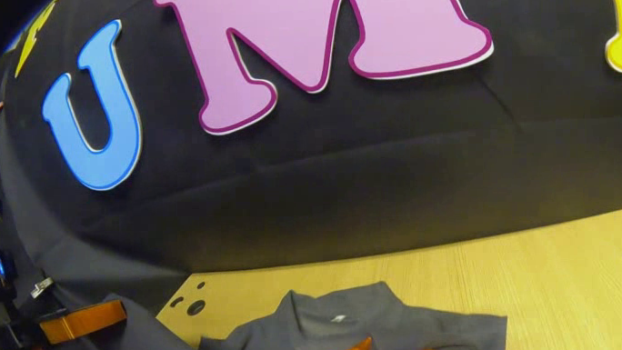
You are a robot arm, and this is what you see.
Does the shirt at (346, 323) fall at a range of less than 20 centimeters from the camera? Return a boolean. false
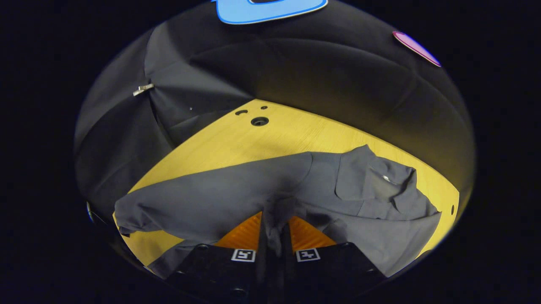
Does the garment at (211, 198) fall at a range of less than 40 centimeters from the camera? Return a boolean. true
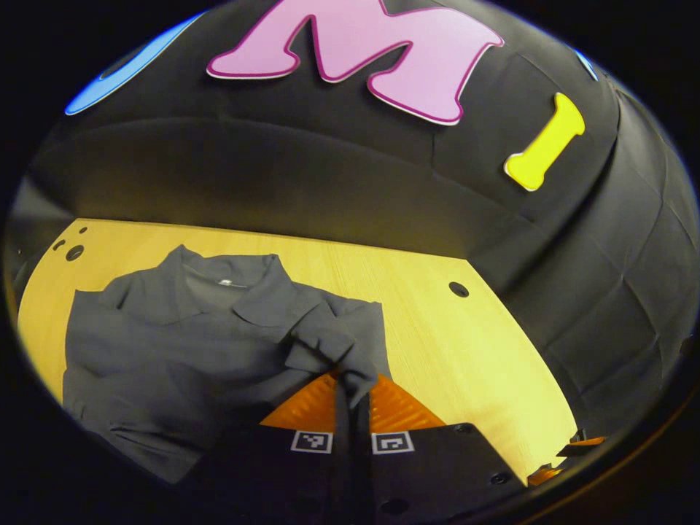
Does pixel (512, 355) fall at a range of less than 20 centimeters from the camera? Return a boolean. false
